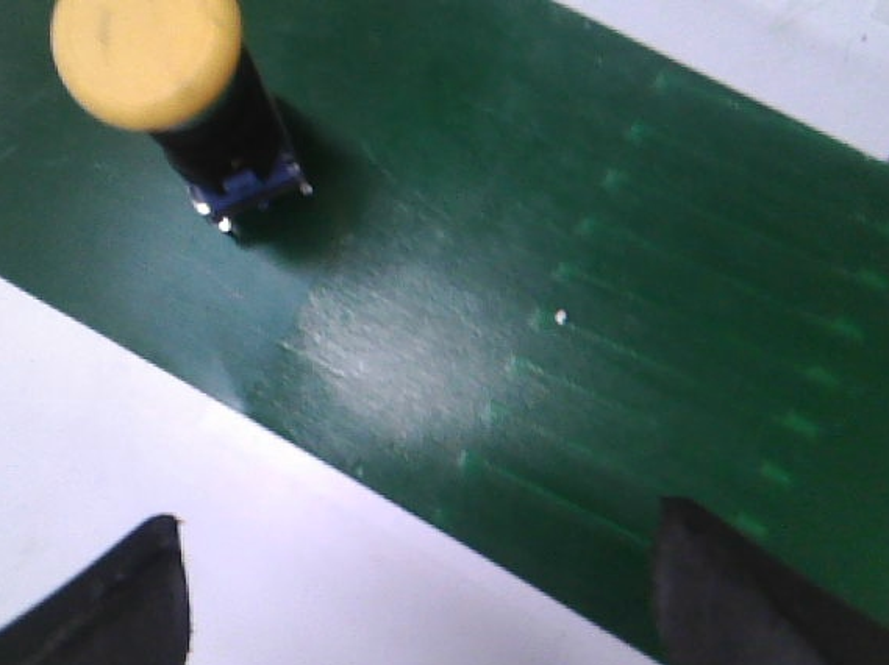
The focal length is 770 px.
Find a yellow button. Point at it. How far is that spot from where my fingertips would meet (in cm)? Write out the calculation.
Where the fingertips would meet: at (433, 567), depth ≈ 11.7 cm
Yellow button: at (146, 63), depth ≈ 14.9 cm
Ahead = object depth − fingertip depth = 14.9 − 11.7 = 3.2 cm
Right of the fingertips ≈ -5.4 cm
Down from the fingertips ≈ -8.8 cm
Distance = √(ahead² + right² + down²) = √(3.2² + (-5.4)² + (-8.8)²) = 10.8 cm
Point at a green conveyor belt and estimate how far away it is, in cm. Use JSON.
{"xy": [577, 288], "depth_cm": 21.7}
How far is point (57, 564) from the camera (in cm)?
28.8
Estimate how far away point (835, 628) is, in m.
0.079
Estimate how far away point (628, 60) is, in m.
0.222
